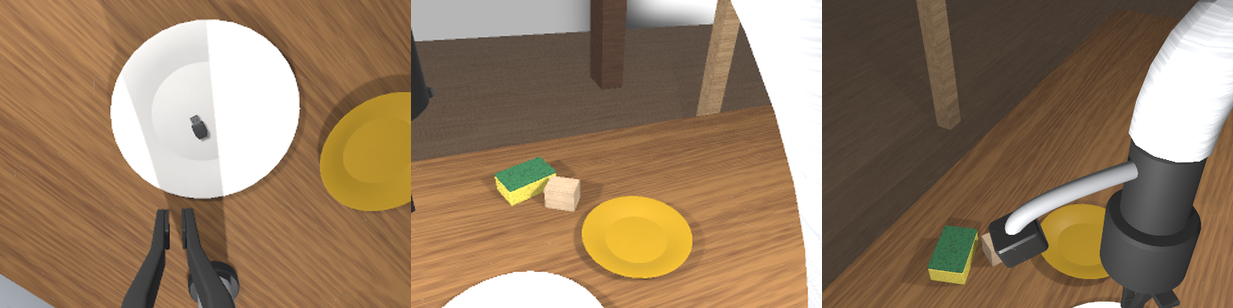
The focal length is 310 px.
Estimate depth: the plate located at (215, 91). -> 16.7 in
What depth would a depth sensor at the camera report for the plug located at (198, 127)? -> 17.1 in
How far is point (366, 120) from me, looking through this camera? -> 18.3 in
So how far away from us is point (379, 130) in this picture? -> 18.7 in
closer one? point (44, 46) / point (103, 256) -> Point (44, 46)
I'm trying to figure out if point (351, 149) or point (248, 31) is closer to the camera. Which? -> Point (248, 31)
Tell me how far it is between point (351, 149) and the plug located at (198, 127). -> 9.1 in
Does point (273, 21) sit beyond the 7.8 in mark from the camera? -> Yes
